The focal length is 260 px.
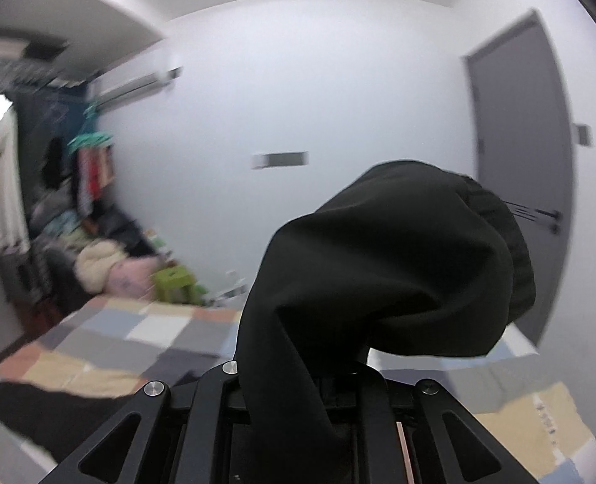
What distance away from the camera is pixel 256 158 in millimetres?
1605

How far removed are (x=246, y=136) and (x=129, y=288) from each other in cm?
129.2

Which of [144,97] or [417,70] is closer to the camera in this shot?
[417,70]

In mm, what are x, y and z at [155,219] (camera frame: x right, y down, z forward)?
(-1096, -185, 1760)

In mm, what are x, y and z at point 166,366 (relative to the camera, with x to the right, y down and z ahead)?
(-355, 337, 572)

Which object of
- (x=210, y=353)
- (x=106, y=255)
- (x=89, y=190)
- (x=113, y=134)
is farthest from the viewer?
(x=113, y=134)

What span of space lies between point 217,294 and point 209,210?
60.7 centimetres

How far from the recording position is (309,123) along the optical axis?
1.520 m

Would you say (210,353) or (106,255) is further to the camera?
(106,255)

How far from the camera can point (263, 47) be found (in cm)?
139.5

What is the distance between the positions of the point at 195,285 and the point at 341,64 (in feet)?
6.091

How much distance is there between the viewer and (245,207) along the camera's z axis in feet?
5.549

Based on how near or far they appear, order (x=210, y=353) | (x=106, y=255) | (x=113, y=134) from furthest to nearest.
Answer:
(x=113, y=134), (x=106, y=255), (x=210, y=353)

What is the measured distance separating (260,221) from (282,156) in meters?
0.457

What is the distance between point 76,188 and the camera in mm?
1253

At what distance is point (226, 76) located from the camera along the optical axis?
1.467 metres

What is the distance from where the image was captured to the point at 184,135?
159.3 centimetres

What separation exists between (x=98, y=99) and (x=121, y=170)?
0.675 m

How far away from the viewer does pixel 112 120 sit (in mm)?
1577

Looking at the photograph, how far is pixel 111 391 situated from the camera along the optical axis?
0.437 m

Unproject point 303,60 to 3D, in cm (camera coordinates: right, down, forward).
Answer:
(5.2, -122.3, 140.6)

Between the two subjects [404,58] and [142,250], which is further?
[142,250]

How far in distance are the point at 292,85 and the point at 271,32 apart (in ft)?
1.600
